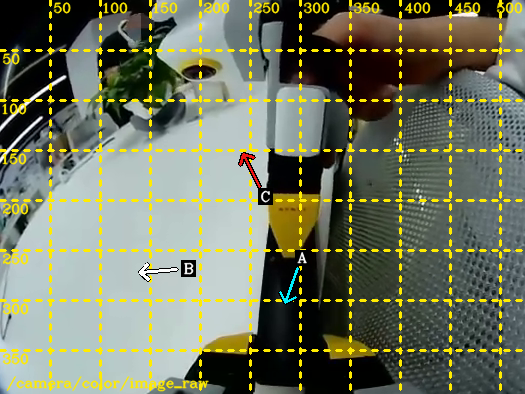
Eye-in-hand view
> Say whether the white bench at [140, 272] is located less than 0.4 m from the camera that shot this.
yes
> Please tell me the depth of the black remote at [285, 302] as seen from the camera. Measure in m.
0.101
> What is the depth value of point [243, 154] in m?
0.314
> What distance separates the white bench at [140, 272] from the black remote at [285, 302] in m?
0.157
